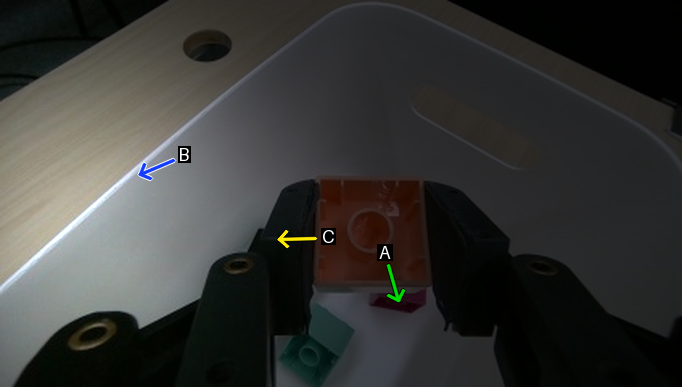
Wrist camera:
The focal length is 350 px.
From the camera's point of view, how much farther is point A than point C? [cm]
15.8

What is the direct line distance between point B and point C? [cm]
7.9

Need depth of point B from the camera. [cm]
12.4

